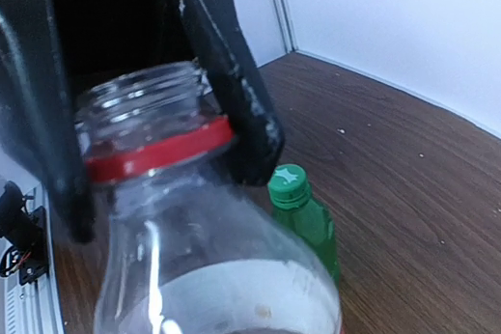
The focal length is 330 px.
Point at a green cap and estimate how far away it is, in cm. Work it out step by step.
Pixel: (288, 187)
Edges: (284, 165), (293, 208)
Size in the image = √((293 - 284)² + (208 - 165)²) = 44 px
Real size ≈ 3.3 cm
Depth = focal length · real size / size in the image = 330 · 3.3 / 44 = 24.8 cm
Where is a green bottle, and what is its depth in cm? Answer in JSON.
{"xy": [296, 209], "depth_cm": 24.7}
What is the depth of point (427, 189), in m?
0.40
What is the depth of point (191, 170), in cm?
5.5
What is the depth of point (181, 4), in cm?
7.1
